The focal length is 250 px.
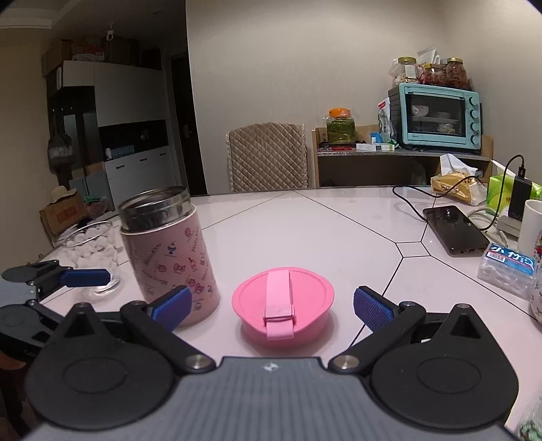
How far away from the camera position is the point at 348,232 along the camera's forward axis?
398 mm

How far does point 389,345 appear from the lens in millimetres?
63

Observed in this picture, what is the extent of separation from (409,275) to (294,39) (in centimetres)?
137.4

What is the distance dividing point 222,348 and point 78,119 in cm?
267.9

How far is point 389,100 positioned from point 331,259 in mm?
1019

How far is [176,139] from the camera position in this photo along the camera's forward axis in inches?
116.24

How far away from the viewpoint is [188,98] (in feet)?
9.062

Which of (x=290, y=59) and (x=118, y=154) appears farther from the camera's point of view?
(x=118, y=154)

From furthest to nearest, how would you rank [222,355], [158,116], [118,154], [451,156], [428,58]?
[158,116] → [118,154] → [428,58] → [451,156] → [222,355]

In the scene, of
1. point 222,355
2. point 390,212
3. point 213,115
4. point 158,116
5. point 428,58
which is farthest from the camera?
point 158,116

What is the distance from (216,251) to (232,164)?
3.295 feet

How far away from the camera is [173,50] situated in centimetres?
240.1

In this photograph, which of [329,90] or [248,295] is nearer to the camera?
[248,295]

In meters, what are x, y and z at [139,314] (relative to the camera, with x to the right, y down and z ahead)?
(-0.050, 0.032, 0.081)

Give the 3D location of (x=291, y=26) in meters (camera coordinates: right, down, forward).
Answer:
(0.107, -1.118, 1.068)

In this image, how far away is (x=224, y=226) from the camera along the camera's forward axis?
0.478 meters

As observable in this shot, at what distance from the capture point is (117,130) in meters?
2.189

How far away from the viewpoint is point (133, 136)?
2.482 meters

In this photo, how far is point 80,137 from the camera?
1.821 meters

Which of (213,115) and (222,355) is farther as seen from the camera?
(213,115)

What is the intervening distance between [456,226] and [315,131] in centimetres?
81.5

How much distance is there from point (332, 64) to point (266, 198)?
0.994m

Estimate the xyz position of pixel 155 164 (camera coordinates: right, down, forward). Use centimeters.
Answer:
(-135.4, -74.7, 264.1)
